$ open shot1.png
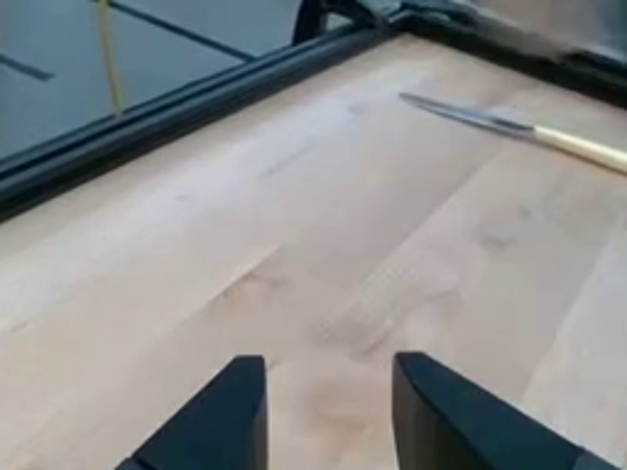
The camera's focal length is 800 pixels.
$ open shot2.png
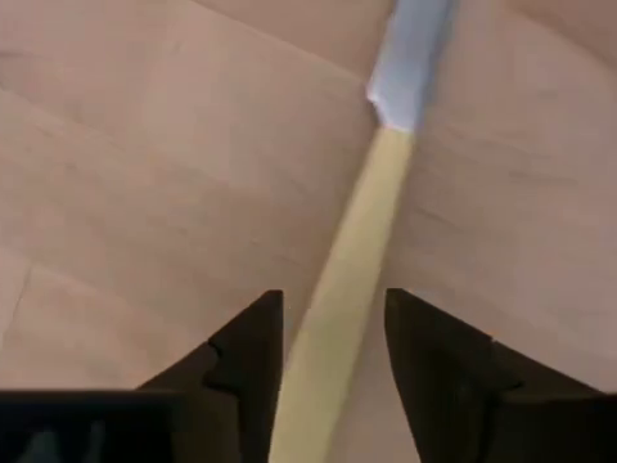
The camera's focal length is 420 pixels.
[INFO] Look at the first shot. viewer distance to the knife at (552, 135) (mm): 623
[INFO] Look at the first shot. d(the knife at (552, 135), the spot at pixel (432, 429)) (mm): 569
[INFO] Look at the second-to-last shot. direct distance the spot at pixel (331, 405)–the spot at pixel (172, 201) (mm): 166
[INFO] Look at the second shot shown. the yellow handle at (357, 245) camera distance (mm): 131
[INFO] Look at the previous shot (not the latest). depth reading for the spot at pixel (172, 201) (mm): 447
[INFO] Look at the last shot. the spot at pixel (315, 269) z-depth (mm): 132
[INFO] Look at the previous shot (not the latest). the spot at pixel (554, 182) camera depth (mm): 567
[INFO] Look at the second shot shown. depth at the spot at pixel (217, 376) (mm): 61
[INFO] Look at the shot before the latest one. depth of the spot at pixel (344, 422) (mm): 332
